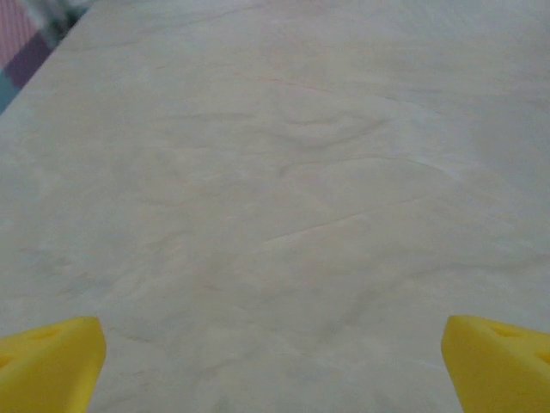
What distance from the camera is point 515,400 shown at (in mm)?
69

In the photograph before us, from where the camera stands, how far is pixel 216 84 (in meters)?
0.29

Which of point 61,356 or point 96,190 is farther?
point 96,190

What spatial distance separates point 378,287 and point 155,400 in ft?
0.39

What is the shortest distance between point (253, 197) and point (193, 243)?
1.82 inches

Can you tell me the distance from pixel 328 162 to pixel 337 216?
0.142 feet

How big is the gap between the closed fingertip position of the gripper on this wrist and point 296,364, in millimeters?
73

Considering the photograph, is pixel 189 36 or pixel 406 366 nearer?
pixel 406 366

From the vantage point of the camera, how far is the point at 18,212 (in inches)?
8.90

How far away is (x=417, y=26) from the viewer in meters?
0.31

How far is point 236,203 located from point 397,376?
12.6 cm

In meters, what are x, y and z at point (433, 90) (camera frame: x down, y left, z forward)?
(-0.089, -0.125, 0.255)

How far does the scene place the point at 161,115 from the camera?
272mm

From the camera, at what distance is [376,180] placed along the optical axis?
211 millimetres

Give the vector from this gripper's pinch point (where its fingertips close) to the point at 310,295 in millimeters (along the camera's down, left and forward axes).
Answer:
(10, -20, 80)

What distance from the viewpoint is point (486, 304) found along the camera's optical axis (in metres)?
0.16

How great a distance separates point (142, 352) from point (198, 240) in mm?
65

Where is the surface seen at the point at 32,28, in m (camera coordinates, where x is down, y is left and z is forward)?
(-0.222, 0.296, 0.415)

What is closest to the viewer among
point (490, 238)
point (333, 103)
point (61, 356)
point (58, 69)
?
point (61, 356)

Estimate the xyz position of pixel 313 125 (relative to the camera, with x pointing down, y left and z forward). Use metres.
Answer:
(-0.060, -0.032, 0.247)

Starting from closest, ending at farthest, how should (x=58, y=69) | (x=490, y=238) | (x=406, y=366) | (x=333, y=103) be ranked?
1. (x=406, y=366)
2. (x=490, y=238)
3. (x=333, y=103)
4. (x=58, y=69)

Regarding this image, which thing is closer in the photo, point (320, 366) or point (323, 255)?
point (320, 366)

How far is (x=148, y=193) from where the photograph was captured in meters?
0.22

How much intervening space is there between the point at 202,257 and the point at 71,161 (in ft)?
0.46

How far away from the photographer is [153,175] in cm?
23.4

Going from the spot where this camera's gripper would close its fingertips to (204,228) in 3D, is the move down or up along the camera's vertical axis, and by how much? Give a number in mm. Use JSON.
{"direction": "up", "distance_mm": 23}

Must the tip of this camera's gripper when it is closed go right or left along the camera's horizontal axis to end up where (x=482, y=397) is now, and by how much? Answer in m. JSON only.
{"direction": "right", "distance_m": 0.049}
